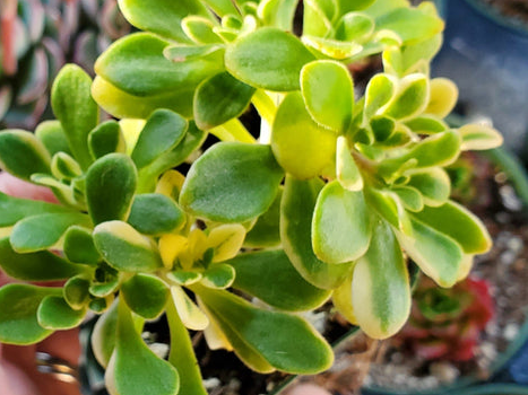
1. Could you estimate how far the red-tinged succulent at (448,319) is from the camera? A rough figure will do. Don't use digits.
thirty-five centimetres
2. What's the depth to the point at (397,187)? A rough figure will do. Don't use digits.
twenty-two centimetres
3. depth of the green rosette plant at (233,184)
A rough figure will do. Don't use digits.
twenty-one centimetres
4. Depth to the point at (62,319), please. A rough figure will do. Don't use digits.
twenty-one centimetres
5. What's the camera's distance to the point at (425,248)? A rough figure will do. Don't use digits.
twenty-two centimetres
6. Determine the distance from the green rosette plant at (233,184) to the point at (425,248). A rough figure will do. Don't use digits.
four centimetres
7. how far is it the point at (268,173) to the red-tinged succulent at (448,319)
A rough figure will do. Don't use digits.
sixteen centimetres
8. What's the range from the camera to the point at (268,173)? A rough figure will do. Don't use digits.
twenty-two centimetres
